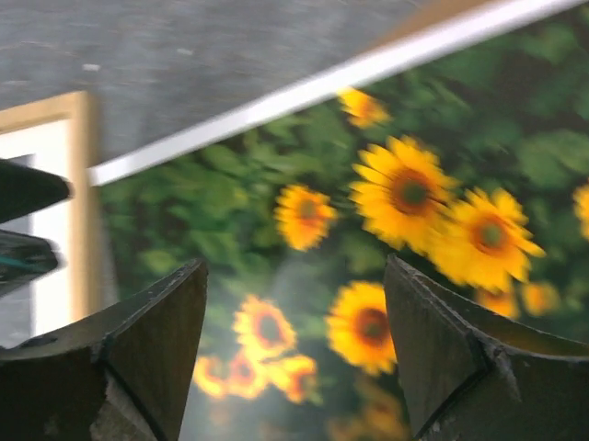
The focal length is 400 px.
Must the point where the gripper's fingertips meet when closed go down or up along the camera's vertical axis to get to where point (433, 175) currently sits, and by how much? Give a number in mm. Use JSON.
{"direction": "up", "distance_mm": 46}

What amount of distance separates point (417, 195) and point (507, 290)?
0.08 metres

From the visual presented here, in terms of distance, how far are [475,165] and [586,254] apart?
0.266ft

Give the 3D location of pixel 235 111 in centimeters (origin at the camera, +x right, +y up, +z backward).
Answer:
(-4.6, 8.4, -30.7)

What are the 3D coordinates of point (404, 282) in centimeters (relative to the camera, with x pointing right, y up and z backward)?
(3.2, -1.8, -11.6)

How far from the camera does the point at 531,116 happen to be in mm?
242

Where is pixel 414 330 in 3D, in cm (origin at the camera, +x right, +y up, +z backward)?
(3.2, -2.9, -10.5)

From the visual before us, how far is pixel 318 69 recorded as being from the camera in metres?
0.29

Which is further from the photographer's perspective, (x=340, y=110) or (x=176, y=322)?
(x=340, y=110)

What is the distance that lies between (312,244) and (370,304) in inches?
2.22

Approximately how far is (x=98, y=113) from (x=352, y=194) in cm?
23.7

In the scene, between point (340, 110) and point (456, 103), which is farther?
point (340, 110)

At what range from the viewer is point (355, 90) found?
0.914 feet

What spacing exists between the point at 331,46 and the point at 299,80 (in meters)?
0.03

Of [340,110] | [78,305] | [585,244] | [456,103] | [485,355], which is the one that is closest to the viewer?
[485,355]

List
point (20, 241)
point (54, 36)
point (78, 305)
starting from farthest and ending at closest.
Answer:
point (54, 36)
point (78, 305)
point (20, 241)

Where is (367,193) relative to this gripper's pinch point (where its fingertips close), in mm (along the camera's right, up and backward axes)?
(50, 36, -120)

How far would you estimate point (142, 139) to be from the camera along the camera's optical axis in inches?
13.09

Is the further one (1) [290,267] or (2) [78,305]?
(2) [78,305]

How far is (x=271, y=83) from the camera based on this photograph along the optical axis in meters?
0.30

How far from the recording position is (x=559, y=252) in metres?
0.23

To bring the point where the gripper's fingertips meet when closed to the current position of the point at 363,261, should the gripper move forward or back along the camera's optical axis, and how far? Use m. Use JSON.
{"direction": "forward", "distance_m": 0.117}

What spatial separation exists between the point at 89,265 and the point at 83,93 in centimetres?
15.0

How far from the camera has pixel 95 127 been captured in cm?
34.7

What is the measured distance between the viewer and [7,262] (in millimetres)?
152

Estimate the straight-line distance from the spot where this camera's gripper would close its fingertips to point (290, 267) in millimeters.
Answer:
134

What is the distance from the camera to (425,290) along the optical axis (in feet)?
0.35
